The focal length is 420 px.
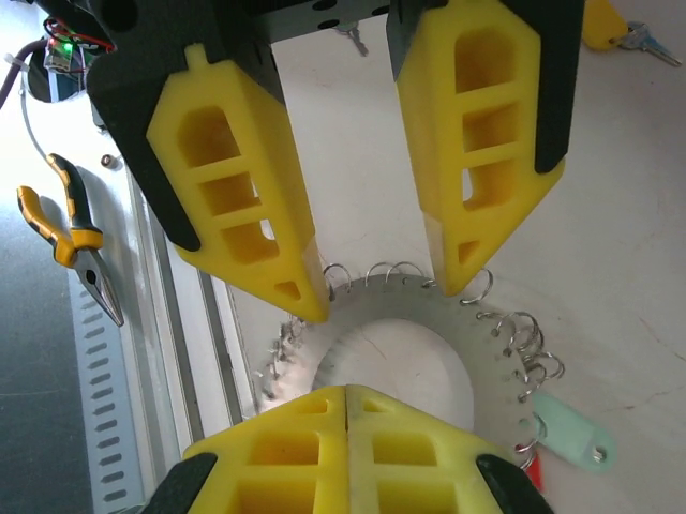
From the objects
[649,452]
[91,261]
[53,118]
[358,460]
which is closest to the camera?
[358,460]

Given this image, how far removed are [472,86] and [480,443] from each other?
68 mm

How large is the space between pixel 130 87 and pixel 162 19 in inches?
0.50

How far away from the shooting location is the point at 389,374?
0.785 feet

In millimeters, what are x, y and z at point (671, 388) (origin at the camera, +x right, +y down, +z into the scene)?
(159, 63, 201)

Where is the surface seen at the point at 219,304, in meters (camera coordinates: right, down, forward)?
(-0.081, 0.032, 0.281)

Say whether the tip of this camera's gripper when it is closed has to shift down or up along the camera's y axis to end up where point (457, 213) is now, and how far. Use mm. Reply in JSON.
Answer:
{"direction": "up", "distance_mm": 43}

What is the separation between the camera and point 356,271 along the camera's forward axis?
25.8 cm

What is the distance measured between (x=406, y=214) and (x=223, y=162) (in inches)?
7.39

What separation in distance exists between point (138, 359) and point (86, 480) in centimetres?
8.5

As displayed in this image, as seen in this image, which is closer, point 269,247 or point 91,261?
point 269,247

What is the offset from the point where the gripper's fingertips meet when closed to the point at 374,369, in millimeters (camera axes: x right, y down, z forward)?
(18, 31, 148)

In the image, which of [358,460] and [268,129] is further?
[268,129]

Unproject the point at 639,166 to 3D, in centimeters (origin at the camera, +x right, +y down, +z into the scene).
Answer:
(16.2, -4.9, 22.7)

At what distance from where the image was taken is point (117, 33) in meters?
0.071

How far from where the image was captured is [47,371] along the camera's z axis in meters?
0.308

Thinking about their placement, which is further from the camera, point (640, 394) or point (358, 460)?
point (640, 394)

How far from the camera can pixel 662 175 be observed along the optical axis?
0.223 meters

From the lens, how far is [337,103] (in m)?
0.289

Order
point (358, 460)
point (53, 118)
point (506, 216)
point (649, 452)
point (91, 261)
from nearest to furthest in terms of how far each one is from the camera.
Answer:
point (358, 460) < point (506, 216) < point (649, 452) < point (91, 261) < point (53, 118)

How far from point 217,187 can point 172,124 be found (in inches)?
0.63

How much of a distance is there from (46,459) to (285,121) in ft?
1.025

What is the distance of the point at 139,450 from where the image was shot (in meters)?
0.272

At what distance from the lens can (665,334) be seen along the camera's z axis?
207mm

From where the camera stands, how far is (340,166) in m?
0.278

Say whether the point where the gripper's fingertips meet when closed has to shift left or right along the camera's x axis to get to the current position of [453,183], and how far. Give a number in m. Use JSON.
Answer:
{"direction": "right", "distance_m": 0.021}

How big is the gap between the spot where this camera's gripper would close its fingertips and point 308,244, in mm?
39
